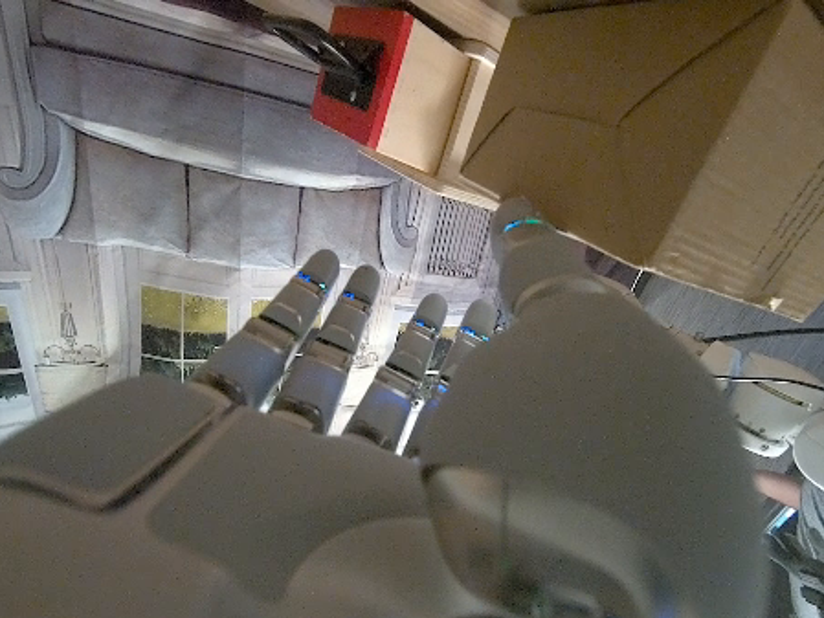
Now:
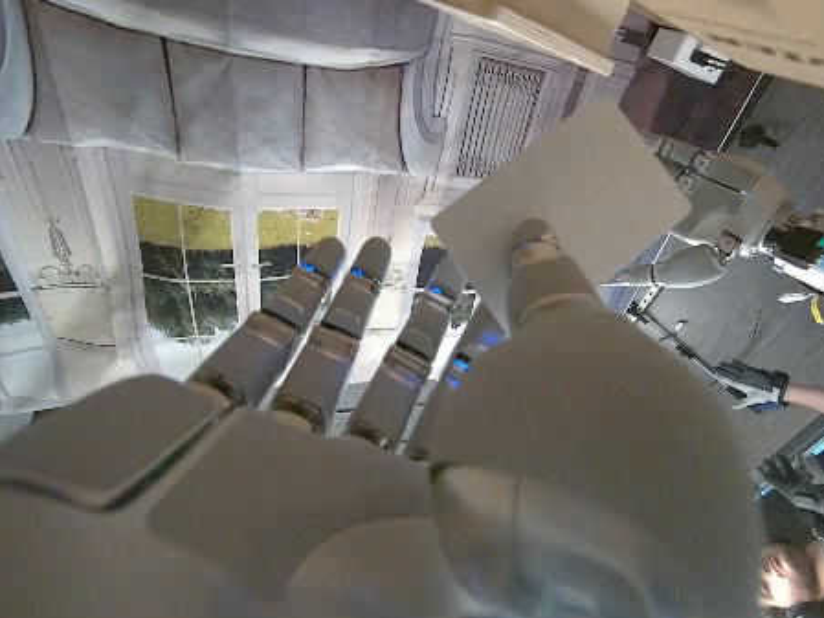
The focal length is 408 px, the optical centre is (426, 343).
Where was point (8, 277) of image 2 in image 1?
[15, 355]
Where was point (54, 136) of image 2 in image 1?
[81, 236]
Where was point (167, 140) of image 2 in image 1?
[179, 241]
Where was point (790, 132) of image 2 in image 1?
hidden
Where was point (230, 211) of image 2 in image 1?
[228, 300]
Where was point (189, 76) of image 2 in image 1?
[204, 193]
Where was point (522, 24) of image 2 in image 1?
[460, 191]
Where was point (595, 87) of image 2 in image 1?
hidden
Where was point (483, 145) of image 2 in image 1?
[449, 249]
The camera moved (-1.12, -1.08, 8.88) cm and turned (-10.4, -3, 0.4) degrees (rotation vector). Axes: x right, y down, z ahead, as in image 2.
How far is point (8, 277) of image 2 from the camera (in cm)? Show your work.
In image 1: (15, 355)
Lens distortion: small
With the camera's turn undone = (15, 355) rotated by (10.4, 3, -0.4) degrees = (52, 284)
Disparity in x = 52 − 8 = 44 px
Pixels from centre = 52 − 426 = -374 px
Depth = (focal length × move right − pixels from centre × move ahead) / disparity = (408 × (-1.12) − (-374) × 8.88) / 44 = (-456.96 − (-3321.12)) / 44 = 2864.16 / 44 = 65.1 cm
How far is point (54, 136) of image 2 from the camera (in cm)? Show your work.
In image 1: (81, 236)
Lens distortion: small, but non-square pixels can throw off triangulation
Estimated depth ≈ 57.9 cm
